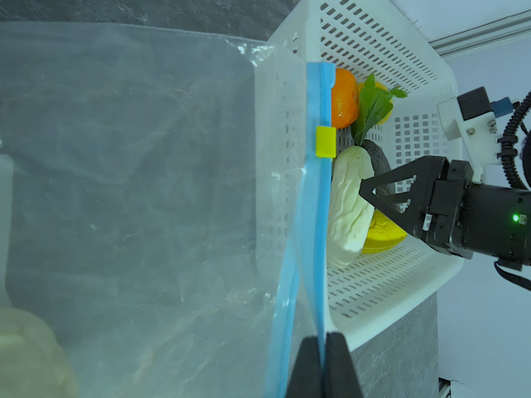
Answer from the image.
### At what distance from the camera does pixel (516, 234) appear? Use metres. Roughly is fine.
about 0.21 m

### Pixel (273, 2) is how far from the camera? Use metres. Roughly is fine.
about 0.31 m

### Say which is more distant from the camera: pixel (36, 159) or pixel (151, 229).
pixel (151, 229)

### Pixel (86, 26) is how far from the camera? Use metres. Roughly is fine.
about 0.21 m

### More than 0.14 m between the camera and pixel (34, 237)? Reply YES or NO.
YES

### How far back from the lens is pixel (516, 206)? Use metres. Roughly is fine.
about 0.21 m

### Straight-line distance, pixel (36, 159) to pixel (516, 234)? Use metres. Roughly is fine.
about 0.32 m

